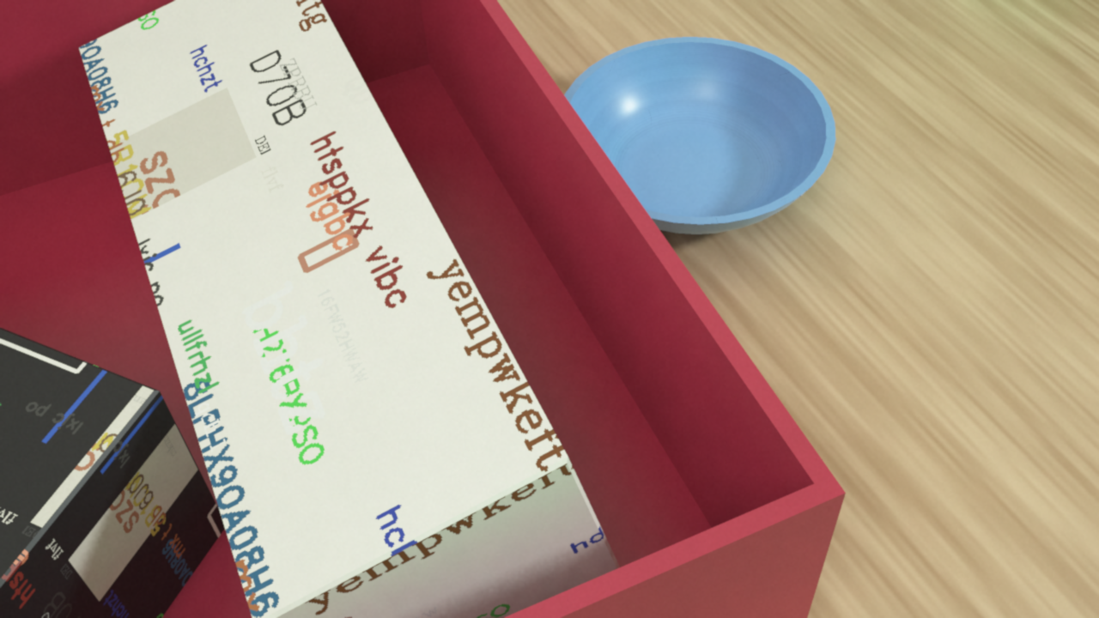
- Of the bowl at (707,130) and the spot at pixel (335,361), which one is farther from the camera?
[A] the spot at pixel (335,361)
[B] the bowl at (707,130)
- [B]
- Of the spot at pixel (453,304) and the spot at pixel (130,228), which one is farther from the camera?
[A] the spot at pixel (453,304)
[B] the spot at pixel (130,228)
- [B]
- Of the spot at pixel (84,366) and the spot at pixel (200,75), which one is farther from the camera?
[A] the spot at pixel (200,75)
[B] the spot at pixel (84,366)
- [A]
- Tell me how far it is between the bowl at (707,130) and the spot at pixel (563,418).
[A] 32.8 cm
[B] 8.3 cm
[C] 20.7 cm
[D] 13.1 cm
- [D]
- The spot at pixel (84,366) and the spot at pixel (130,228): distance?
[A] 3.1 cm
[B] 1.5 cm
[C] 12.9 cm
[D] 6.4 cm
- [C]
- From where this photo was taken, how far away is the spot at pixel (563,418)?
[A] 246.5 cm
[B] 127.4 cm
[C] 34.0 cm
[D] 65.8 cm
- [C]
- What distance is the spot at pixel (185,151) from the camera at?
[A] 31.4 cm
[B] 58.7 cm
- [A]
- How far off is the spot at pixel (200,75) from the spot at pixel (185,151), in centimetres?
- 2.9 cm
